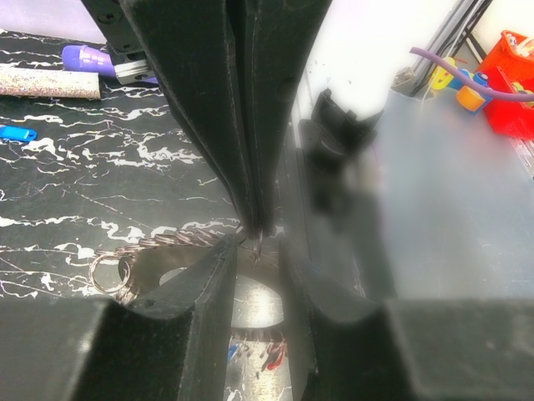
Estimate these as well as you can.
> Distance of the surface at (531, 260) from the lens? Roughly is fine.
around 54 cm
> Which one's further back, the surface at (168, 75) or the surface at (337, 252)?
the surface at (337, 252)
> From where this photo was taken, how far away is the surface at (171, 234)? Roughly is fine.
around 43 cm
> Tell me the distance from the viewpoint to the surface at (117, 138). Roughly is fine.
around 50 cm
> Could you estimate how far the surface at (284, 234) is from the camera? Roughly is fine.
around 48 cm
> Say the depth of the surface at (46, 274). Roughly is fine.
around 37 cm
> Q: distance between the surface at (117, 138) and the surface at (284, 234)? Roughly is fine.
around 29 cm
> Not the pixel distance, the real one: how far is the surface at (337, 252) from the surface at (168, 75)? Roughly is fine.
around 42 cm
